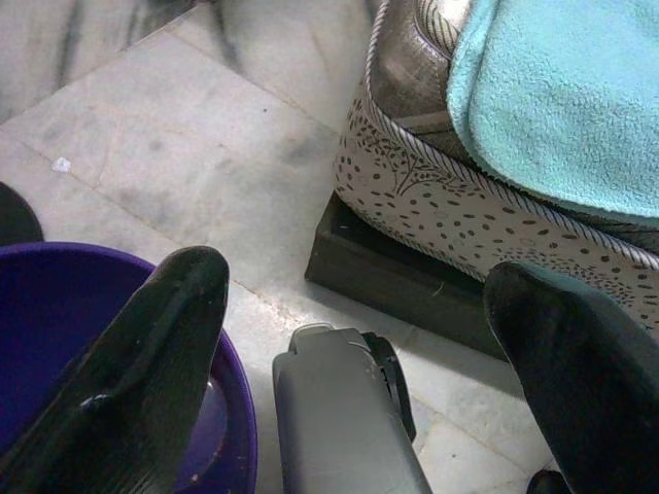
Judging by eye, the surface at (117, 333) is 64 mm from the camera.
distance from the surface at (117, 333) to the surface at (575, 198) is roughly 239 mm
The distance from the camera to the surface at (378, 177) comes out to 321 mm.
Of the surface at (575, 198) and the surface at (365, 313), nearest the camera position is the surface at (575, 198).
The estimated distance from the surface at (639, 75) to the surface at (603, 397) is 220 mm.
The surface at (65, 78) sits 678 mm from the camera.
